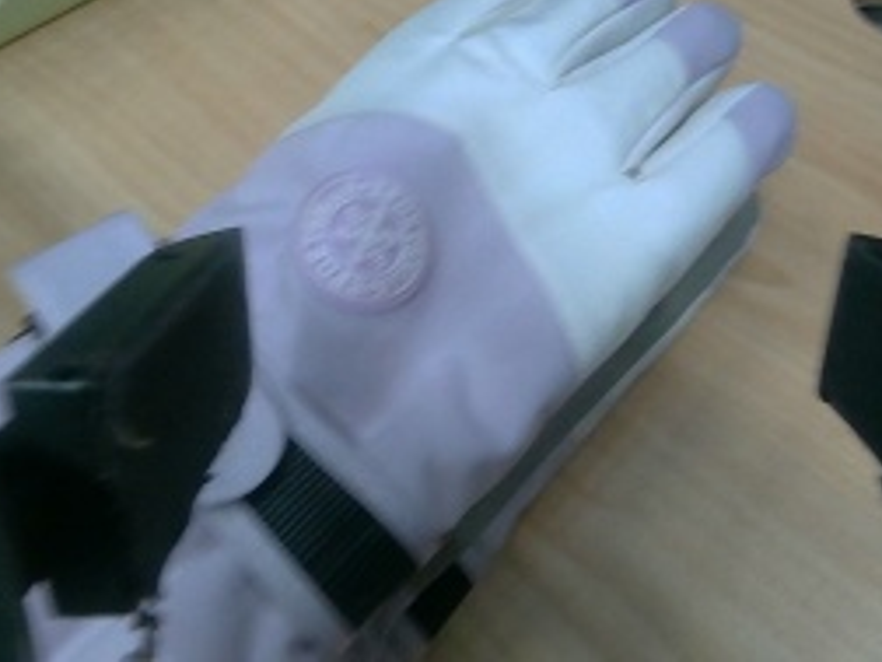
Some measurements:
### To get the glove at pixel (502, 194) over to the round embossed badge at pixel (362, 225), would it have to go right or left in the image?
left

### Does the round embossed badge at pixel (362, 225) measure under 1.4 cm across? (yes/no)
no

